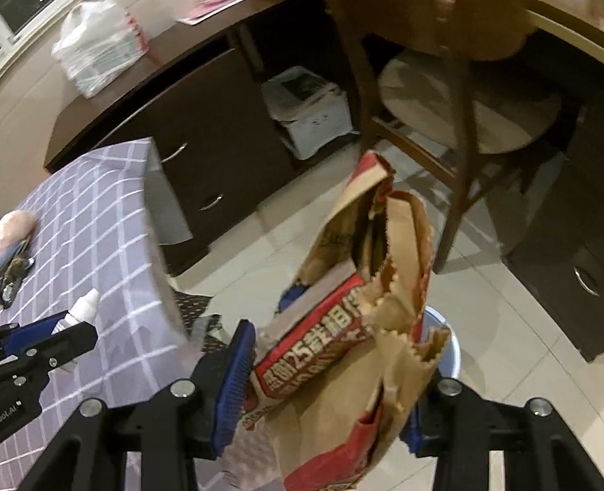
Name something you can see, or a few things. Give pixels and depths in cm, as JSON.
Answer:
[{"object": "wooden chair", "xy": [440, 34], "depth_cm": 33.4}]

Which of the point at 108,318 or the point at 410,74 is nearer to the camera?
the point at 108,318

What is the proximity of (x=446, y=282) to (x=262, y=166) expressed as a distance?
0.67 meters

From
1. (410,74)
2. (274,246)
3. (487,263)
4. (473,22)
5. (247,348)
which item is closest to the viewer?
(247,348)

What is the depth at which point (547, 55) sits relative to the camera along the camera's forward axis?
1.737 ft

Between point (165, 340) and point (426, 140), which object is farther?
point (426, 140)

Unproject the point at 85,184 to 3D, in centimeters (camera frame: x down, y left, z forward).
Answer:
(-7.5, 26.7, 32.2)

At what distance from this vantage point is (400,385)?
2.52 inches

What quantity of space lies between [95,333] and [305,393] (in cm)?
14.1

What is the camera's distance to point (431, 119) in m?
0.61

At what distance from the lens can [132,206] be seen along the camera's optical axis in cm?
26.7

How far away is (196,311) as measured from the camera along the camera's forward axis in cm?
48.7

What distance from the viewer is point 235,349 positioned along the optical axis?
0.315 ft

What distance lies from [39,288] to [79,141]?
536 millimetres

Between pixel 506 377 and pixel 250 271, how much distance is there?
0.84 metres

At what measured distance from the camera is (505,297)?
76.3cm

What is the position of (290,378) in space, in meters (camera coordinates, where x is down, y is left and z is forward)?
(0.042, 0.004, 0.096)

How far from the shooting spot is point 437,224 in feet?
3.07
